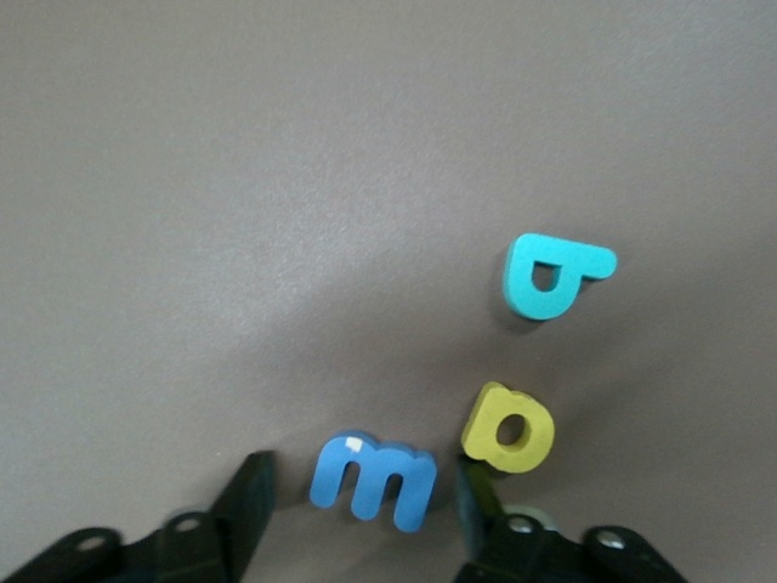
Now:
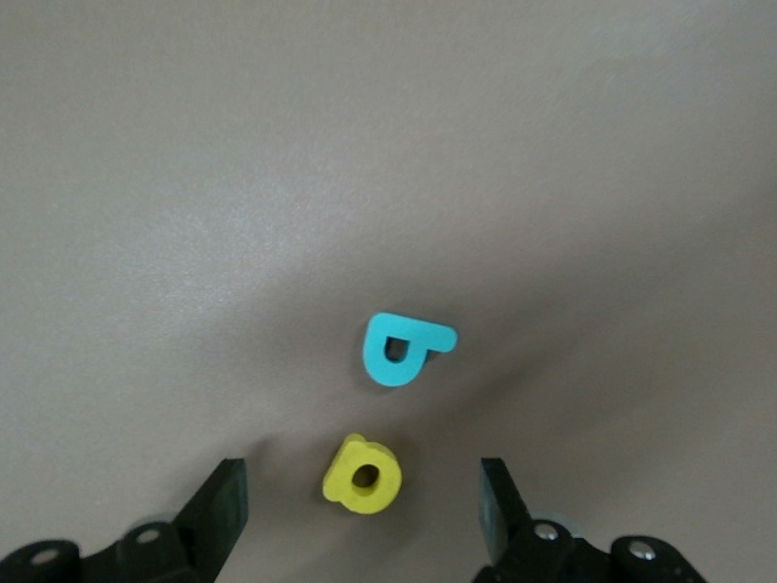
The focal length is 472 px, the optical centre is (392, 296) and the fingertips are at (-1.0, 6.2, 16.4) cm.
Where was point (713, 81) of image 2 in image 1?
out of view
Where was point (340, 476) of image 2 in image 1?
[482, 429]
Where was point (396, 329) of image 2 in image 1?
[545, 252]
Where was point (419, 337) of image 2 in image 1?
[572, 260]
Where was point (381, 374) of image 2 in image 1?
[530, 306]
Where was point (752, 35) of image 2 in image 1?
out of view
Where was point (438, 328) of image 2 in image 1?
[594, 250]
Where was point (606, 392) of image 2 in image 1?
out of view
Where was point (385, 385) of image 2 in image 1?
[534, 318]
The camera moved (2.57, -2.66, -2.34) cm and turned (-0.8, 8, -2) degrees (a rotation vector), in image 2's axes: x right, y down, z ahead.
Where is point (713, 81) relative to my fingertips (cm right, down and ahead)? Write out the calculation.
Same point in image 1: out of view, so can't triangulate
Depth: about 18.9 cm
Right of the camera: about 13.0 cm
Down from the camera: about -8.7 cm
Offset = (right, down, depth) - fingertips = (13.0, -8.7, 18.9) - (-1.0, 6.2, 16.4) = (14.0, -14.9, 2.5) cm
Would closing now pinch that exact spot? no
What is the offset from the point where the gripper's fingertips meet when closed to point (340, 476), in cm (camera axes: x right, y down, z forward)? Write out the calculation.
Same point in image 1: (482, 429)
Lens distortion: small
Without the rotation = (482, 429) rotated by (0.8, -8, 2) degrees = (410, 422)
Parallax in x = 410 - 340 = 70 px
Pixels from centre = 410 - 392 = 18 px
Depth = (focal length * move right - pixels from centre * move ahead) / parallax = (472 * 2.57 - 18 * (-2.34)) / 70 = (1213.04 - (-42.12)) / 70 = 1255.16 / 70 = 17.9 cm
Right of the camera = (x - centre x) * depth / focal length = (340 - 392) * 17.9 / 472 = -2.0 cm
Down from the camera = (y - centre y) * depth / focal length = (476 - 296) * 17.9 / 472 = 6.8 cm
Offset = (right, down, depth) - fingertips = (-2.0, 6.8, 17.9) - (-1.0, 6.2, 16.4) = (-1.0, 0.6, 1.5) cm
Would closing now pinch that exact spot? maybe
